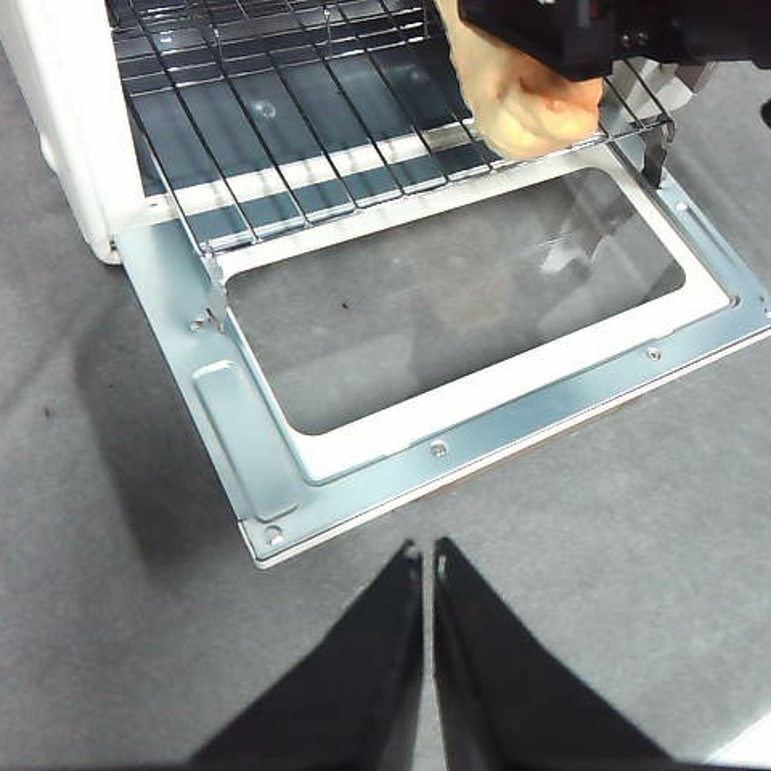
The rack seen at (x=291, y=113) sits 398 mm from the camera.
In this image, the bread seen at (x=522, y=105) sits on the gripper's right.
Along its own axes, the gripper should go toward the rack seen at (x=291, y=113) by 75 mm left and 72 mm up.
